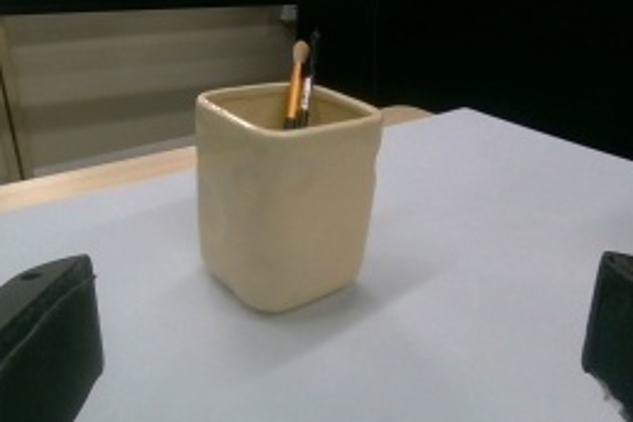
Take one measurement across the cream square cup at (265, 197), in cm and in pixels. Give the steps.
Actual size ≈ 9.7 cm
Opposite edges: (199, 197), (372, 197)
Size in the image = 372 - 199 = 173 px
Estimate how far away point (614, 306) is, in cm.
8.6
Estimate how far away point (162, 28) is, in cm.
152.5
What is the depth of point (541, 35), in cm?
114.8
